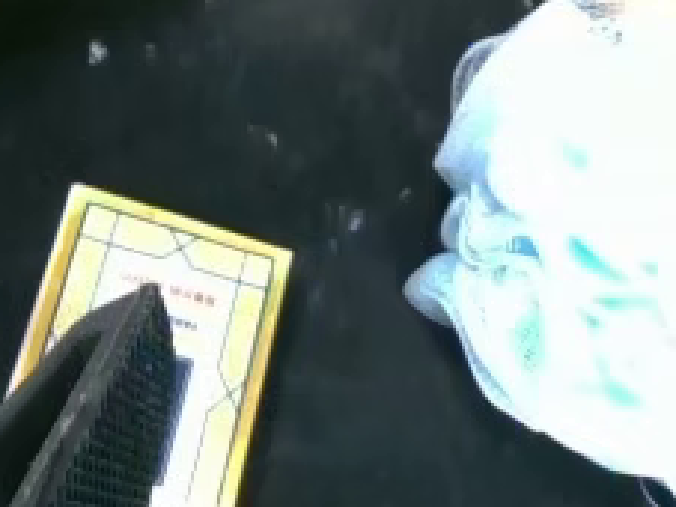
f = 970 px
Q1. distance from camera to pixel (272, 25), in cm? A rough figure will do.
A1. 32 centimetres.

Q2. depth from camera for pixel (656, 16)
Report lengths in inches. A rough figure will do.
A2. 11 inches.

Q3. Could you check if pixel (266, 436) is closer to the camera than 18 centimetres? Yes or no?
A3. No.

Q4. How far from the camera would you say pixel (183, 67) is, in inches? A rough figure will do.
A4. 12 inches.

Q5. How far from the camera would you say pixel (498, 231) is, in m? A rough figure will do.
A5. 0.26 metres.

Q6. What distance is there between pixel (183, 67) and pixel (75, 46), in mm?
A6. 31 millimetres.

